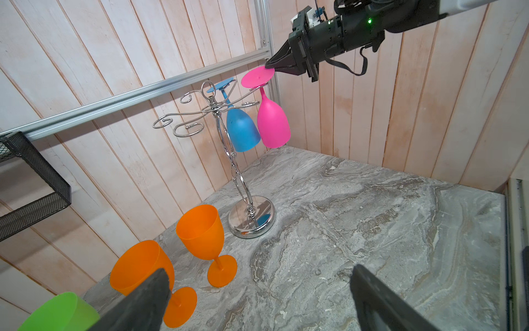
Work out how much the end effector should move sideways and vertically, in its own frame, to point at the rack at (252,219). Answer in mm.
Move the gripper 15 mm to the left and 268 mm down.
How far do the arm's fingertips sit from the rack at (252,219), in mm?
Around 445 mm to the rack at (252,219).
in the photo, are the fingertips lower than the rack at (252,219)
Yes.
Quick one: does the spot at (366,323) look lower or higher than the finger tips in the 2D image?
In the 2D image, the spot at (366,323) appears lower than the finger tips.
